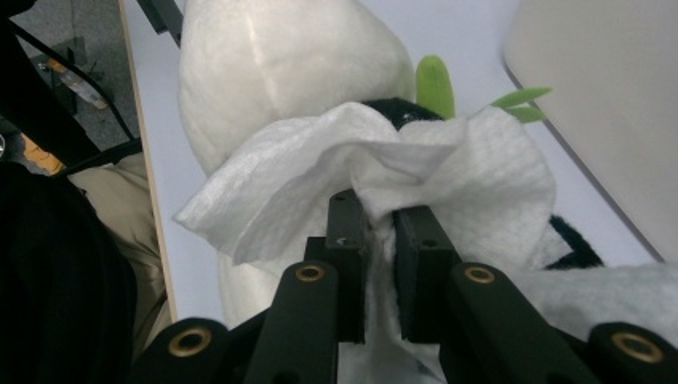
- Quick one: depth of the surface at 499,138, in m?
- Approx. 0.095 m.
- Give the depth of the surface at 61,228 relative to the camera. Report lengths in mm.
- Approx. 326 mm.
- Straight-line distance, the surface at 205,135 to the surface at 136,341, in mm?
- Approx. 297 mm.
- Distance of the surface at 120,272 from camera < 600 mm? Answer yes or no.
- Yes.
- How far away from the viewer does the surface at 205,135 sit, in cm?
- Approx. 14.2 cm.
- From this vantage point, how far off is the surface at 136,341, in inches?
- Approx. 13.3 in.
